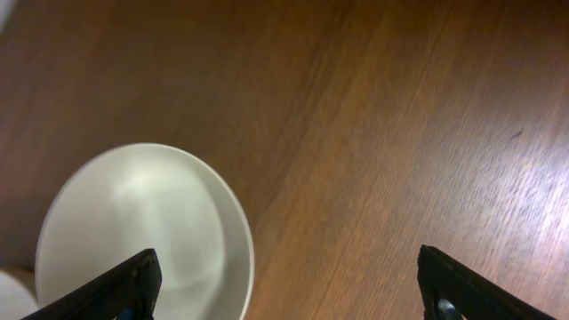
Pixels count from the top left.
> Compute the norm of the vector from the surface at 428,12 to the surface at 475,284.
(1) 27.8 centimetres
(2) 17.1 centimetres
1
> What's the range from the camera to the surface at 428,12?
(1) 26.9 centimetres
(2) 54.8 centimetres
1
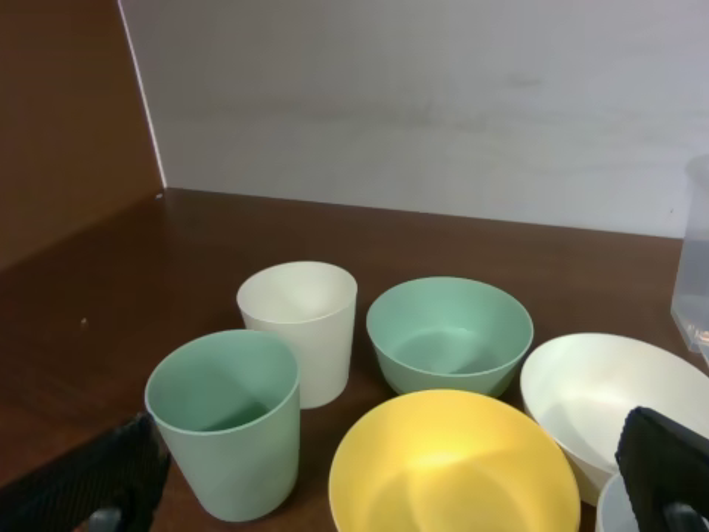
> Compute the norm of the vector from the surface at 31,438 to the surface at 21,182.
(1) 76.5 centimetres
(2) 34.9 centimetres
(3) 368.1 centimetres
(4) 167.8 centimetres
2
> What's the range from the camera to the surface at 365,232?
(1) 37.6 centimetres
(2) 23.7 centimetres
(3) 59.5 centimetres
3
